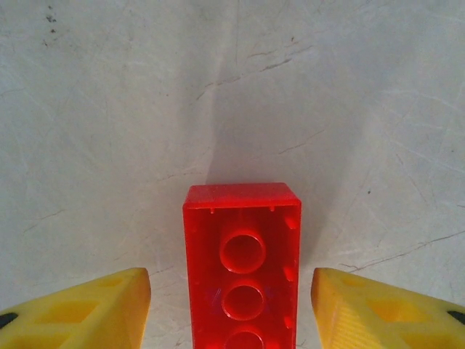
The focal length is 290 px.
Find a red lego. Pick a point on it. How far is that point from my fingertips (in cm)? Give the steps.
Where the fingertips would meet: at (230, 283), depth: about 9.3 cm
Red lego: at (243, 227), depth: about 7.8 cm
Ahead = object depth - fingertip depth = 7.8 - 9.3 = -1.5 cm
Right of the fingertips: about 0.3 cm
Down from the fingertips: about -2.1 cm
Straight-line distance = sqrt(ahead^2 + right^2 + down^2) = sqrt((-1.5)^2 + 0.3^2 + (-2.1)^2) = 2.6 cm
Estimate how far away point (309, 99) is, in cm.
9.2
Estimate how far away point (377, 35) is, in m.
0.088
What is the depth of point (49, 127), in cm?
9.2
